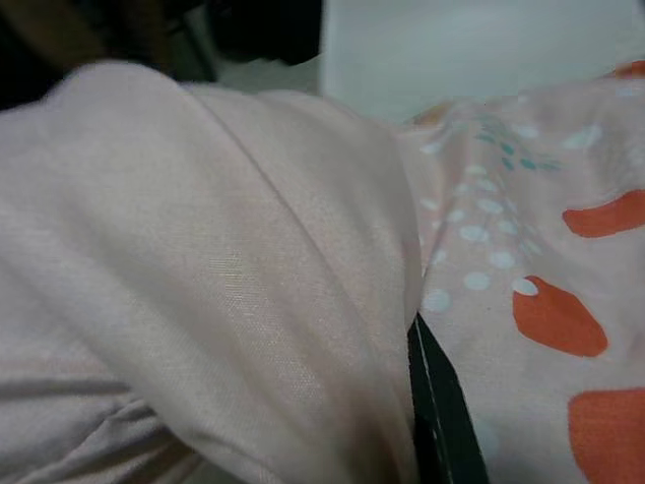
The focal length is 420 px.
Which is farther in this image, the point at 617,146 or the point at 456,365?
the point at 617,146

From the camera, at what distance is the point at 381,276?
0.264ft

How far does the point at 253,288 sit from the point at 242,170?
0.023 meters

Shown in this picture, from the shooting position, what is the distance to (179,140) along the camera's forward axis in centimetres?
7.8

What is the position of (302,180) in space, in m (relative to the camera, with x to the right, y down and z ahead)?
(-0.004, -0.012, 0.084)

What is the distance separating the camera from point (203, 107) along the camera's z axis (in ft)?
0.276

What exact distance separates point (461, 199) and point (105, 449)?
4.35 inches

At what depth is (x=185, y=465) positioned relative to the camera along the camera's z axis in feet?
0.275

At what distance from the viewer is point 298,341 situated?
69 mm

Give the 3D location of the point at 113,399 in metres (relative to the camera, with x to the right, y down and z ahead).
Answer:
(-0.036, 0.027, 0.072)

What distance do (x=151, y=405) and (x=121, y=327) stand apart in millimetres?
13

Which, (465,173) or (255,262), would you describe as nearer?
(255,262)

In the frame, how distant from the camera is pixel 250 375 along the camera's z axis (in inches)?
2.58

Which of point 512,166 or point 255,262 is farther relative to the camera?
point 512,166

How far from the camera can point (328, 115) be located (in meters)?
0.120

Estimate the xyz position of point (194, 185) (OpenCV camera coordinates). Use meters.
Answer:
(-0.023, -0.010, 0.074)

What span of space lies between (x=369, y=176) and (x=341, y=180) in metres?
0.015

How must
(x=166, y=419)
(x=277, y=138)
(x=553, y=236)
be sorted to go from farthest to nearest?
(x=553, y=236) → (x=277, y=138) → (x=166, y=419)

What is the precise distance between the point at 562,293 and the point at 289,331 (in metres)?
0.082

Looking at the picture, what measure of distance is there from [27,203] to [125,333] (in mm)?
28

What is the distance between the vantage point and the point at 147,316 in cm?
6.5

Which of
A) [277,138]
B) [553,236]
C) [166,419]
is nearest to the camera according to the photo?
[166,419]

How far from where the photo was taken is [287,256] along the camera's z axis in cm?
7.3
